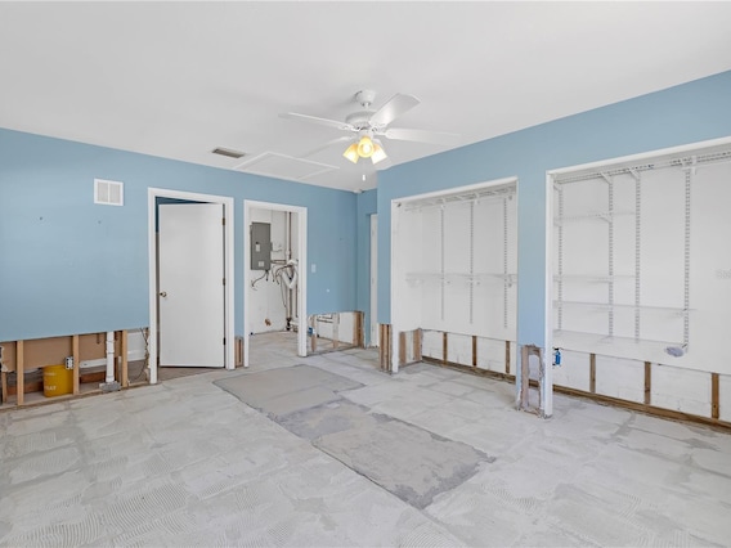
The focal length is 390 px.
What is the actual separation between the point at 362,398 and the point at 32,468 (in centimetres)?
268

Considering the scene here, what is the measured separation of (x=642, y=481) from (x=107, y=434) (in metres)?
3.91

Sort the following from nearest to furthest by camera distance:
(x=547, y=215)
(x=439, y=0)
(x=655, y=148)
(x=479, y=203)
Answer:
(x=439, y=0) < (x=655, y=148) < (x=547, y=215) < (x=479, y=203)

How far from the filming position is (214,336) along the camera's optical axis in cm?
513

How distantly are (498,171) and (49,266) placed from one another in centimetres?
465

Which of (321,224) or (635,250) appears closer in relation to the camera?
(635,250)

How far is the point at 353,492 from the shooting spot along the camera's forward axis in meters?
2.34

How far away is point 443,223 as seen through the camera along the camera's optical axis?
5436mm

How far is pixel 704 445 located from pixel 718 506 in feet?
3.04

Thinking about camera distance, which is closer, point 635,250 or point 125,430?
point 125,430

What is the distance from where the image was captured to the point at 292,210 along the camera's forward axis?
18.9ft

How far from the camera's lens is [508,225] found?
4763mm

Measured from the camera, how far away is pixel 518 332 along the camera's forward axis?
3880mm

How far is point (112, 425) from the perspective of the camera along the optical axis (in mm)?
3264

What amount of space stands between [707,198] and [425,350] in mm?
3558

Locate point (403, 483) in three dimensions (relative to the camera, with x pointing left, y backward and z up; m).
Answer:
(-0.24, -2.44, -1.32)

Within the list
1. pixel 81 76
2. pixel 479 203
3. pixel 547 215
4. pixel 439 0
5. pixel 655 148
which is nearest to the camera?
pixel 439 0

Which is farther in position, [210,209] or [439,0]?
[210,209]

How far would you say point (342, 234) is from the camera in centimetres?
646

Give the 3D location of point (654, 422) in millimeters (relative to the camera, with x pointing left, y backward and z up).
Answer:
(-2518, -3483, -1298)

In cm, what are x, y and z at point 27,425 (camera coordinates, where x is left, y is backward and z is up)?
(294, -324, -131)

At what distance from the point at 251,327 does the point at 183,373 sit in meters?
2.87

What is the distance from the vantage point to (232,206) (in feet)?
16.8
